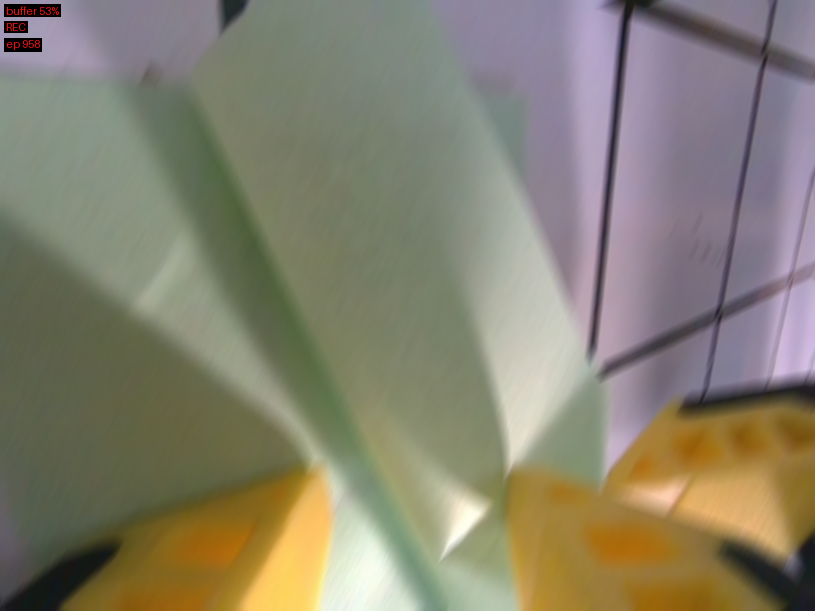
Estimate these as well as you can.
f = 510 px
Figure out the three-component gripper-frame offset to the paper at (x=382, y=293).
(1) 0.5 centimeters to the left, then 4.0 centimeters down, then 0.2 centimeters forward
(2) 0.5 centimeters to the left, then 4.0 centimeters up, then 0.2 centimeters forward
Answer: 2
